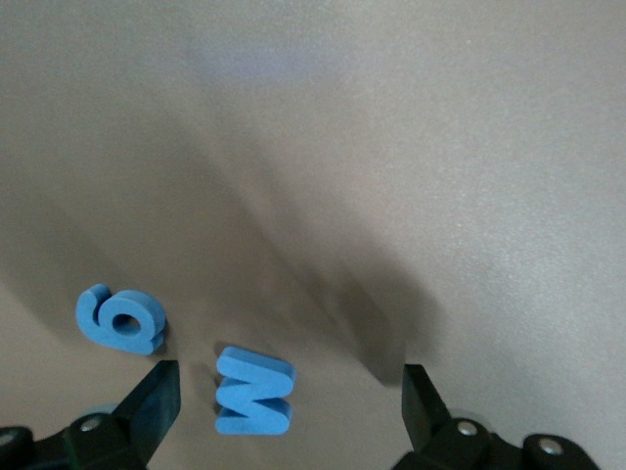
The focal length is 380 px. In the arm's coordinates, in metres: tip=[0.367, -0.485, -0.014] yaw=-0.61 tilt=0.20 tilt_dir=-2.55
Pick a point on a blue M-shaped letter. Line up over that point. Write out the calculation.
Blue M-shaped letter: at (255, 403)
Going straight down, the gripper lands at: (292, 382)
Error right in the image ≈ -0.014 m
Error up in the image ≈ -0.003 m
Image right, in the arm's axes = (cos(yaw), sin(yaw)) = (cos(-0.61), sin(-0.61)) = (0.820, -0.573)
Image up, in the arm's axes = (-sin(yaw), cos(yaw)) = (0.573, 0.820)
Move = error right * image right + error up * image up = -0.014 * (0.820, -0.573) + (-0.003) * (0.573, 0.820) = (-0.013, 0.006) m
Target = tip + move = (0.367, -0.485) + (-0.013, 0.006) = (0.354, -0.479) m
Distance to move = sqrt((-0.013)^2 + 0.006^2) = 0.014 m
Lined up already (within 0.02 m)? 0.014 < 0.02, so yes
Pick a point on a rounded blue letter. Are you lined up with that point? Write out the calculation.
Rounded blue letter: at (120, 319)
Going straight down, the gripper lands at: (292, 382)
Error right in the image ≈ -0.068 m
Error up in the image ≈ 0.032 m
Image right, in the arm's axes = (cos(yaw), sin(yaw)) = (cos(-0.61), sin(-0.61)) = (0.820, -0.573)
Image up, in the arm's axes = (-sin(yaw), cos(yaw)) = (0.573, 0.820)
Move = error right * image right + error up * image up = -0.068 * (0.820, -0.573) + 0.032 * (0.573, 0.820) = (-0.037, 0.065) m
Target = tip + move = (0.367, -0.485) + (-0.037, 0.065) = (0.330, -0.420) m
Distance to move = sqrt((-0.037)^2 + 0.065^2) = 0.075 m
Lined up (within 0.02 m)? 0.075 >= 0.02, so no
